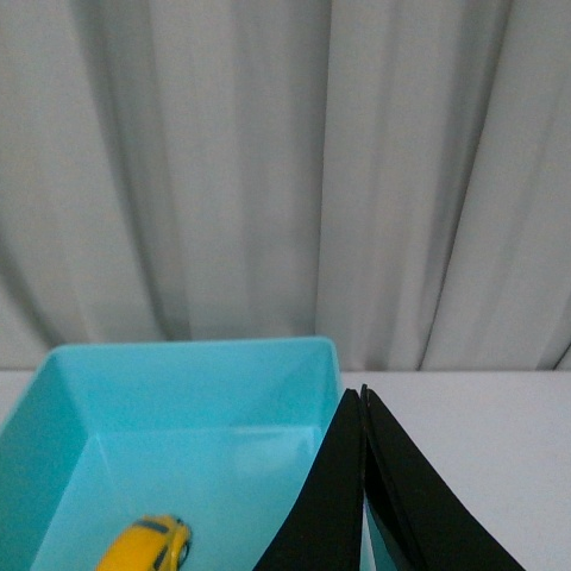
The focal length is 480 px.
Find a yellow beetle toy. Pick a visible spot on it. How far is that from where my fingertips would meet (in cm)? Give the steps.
Where the fingertips would meet: at (349, 392), depth ≈ 10.2 cm
Yellow beetle toy: at (148, 548), depth ≈ 31.2 cm
Forward = object depth − fingertip depth = 31.2 − 10.2 = 21.0 cm
Right of the fingertips ≈ -11.5 cm
Down from the fingertips ≈ 14.9 cm
Total distance = √(forward² + right² + down²) = √(21.0² + (-11.5)² + 14.9²) = 28.2 cm
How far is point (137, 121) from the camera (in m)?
0.378
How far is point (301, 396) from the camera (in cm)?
43.3
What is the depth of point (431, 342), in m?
0.501
